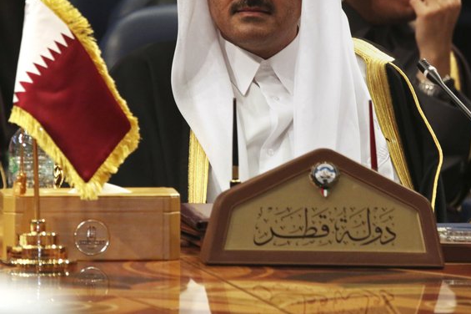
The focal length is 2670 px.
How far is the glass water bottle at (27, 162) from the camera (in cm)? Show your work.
Opposite edges: (17, 129), (17, 187)
True span ≈ 12.2 cm
Span in pixels = 187 - 129 = 58 px
Distance from the camera = focal length * true span / span in pixels = 2670 * 12.2 / 58 = 561.6 cm
